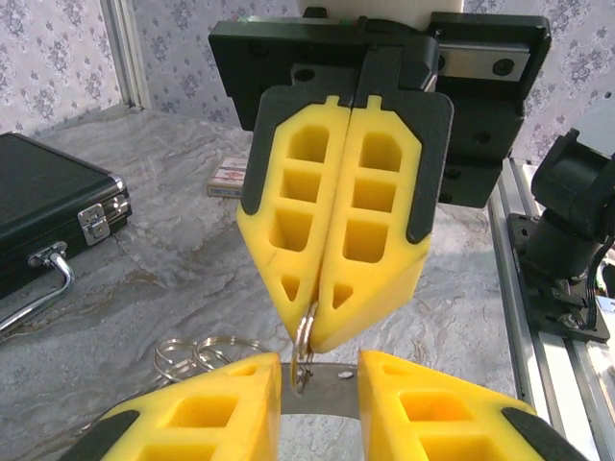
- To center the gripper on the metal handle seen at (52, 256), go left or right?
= left
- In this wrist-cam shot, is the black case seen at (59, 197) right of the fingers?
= No.
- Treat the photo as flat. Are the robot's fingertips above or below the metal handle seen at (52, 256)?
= Below.
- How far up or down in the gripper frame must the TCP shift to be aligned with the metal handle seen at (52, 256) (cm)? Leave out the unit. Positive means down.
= 10.0
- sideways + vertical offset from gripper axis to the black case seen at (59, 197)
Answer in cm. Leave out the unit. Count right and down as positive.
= -25.1, 5.5
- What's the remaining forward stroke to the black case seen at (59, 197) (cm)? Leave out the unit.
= 27.0
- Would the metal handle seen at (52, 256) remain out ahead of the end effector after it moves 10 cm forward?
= Yes.
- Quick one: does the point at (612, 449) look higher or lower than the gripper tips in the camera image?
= Lower.
